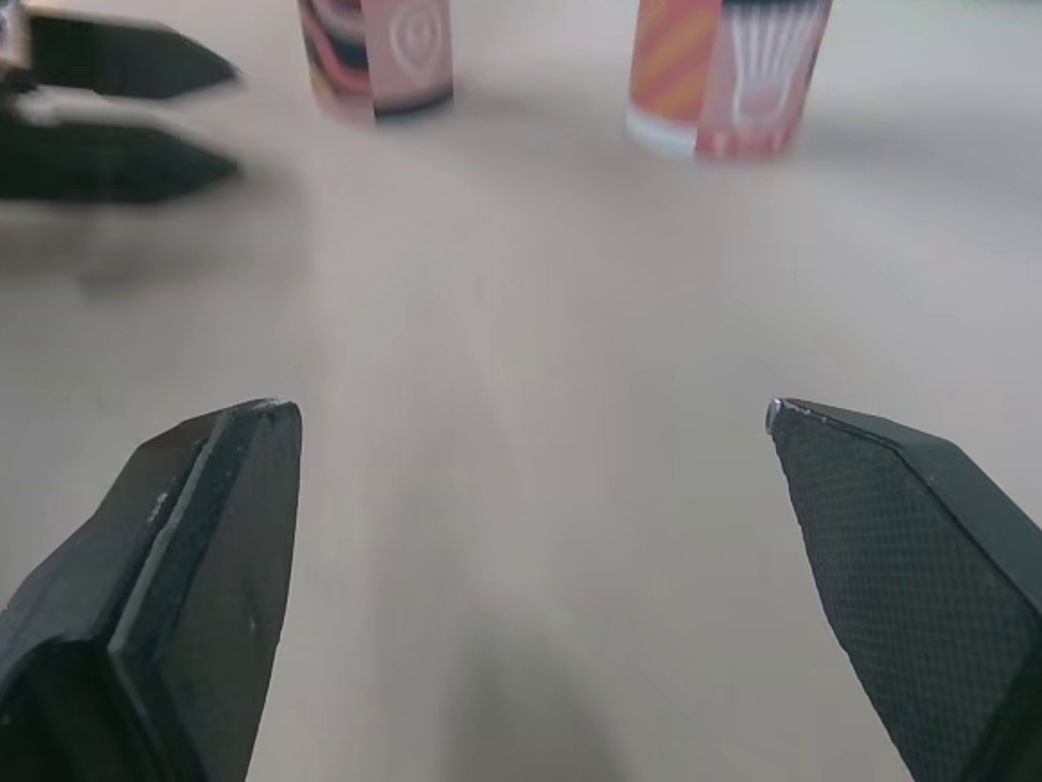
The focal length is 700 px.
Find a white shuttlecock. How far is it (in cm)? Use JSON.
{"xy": [773, 36], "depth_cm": 23.8}
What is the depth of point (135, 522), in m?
0.06
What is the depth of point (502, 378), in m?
0.17
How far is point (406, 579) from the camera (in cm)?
12.9
